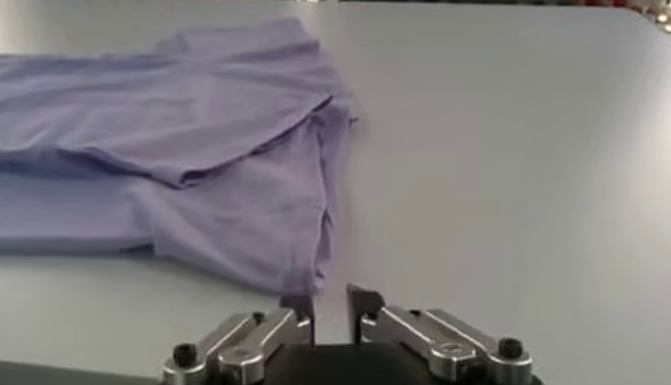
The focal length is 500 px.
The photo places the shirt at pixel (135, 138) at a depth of 374 mm.
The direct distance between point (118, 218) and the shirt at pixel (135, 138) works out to 86 mm.
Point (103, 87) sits 468 mm from the camera.
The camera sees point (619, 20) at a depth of 635 mm.
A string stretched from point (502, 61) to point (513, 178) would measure 212 mm.
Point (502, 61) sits 535 mm from the camera.
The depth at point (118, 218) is 313 mm.
